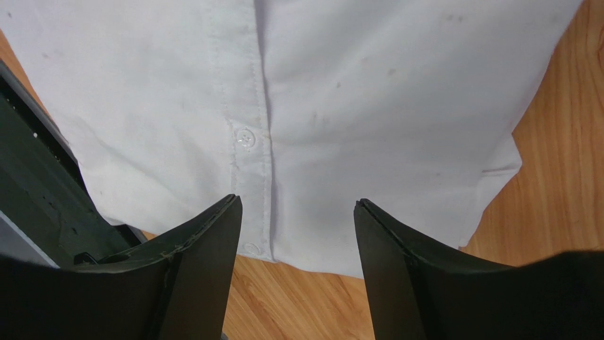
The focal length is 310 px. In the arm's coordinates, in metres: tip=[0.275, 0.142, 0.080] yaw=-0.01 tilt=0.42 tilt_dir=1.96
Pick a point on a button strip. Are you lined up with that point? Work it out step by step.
Button strip: at (245, 138)
Going straight down, the gripper lands at: (307, 170)
Offset right in the image: about -0.035 m
Offset up in the image: about 0.019 m
Image right, in the arm's axes = (cos(yaw), sin(yaw)) = (cos(-0.01), sin(-0.01)) = (1.000, -0.010)
Image up, in the arm's axes = (-sin(yaw), cos(yaw)) = (0.010, 1.000)
Move = offset right * image right + offset up * image up = -0.035 * (1.000, -0.010) + 0.019 * (0.010, 1.000) = (-0.035, 0.019) m
Target = tip + move = (0.275, 0.142) + (-0.035, 0.019) = (0.240, 0.161) m
Distance to move = sqrt((-0.035)^2 + 0.019^2) = 0.040 m
Lined up (within 0.02 m)? 0.040 >= 0.02, so no
